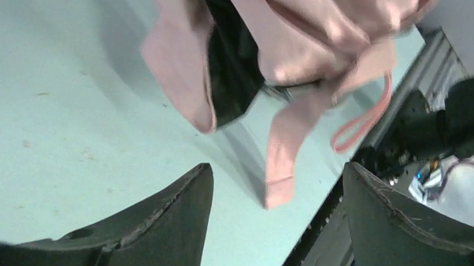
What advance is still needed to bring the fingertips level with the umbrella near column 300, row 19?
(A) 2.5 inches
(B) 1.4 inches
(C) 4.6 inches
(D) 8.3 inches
A
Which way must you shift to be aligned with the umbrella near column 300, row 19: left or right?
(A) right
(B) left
A
